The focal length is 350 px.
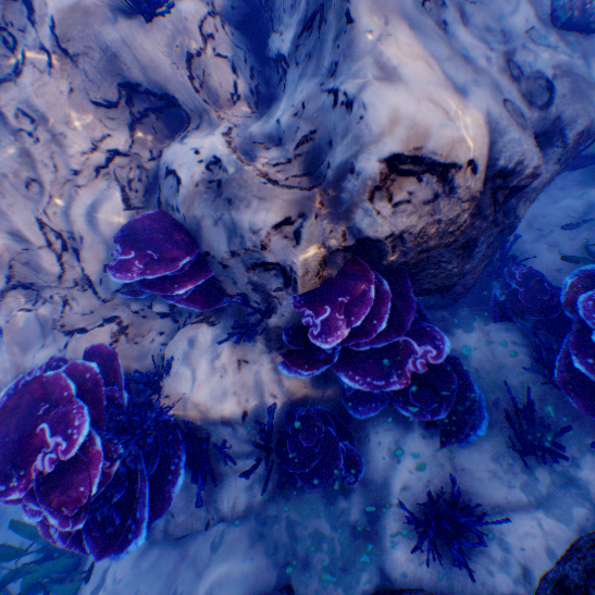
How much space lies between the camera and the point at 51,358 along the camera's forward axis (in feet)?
12.7

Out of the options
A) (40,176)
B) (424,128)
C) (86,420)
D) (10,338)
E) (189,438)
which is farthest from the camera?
(10,338)

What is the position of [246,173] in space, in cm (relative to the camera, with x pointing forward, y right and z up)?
(317, -47, 115)

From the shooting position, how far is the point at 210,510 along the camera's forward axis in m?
3.57

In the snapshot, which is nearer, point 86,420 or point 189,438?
point 86,420

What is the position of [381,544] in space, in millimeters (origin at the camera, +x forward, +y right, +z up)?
(2899, 684, -1985)

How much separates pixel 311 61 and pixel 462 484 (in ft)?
13.7

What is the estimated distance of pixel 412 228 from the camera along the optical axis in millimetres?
2857

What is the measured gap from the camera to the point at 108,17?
331 centimetres

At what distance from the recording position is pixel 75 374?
340 centimetres

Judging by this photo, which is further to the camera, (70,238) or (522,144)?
(70,238)

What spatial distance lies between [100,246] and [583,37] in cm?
637

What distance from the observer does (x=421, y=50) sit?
2.73 meters

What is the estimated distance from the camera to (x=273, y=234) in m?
2.95

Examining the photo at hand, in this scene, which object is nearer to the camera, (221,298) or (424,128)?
(424,128)

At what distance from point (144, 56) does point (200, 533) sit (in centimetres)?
478

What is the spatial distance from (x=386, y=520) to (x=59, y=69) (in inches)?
207

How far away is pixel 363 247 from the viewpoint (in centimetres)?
315

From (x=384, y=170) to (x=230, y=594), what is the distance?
363cm

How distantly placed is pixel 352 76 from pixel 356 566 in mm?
3902

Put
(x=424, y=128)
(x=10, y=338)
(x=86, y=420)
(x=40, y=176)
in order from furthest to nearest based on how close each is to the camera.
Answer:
(x=10, y=338) → (x=40, y=176) → (x=86, y=420) → (x=424, y=128)

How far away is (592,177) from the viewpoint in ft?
17.9

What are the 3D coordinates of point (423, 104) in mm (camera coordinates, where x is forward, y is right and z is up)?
(2533, 962, 1468)
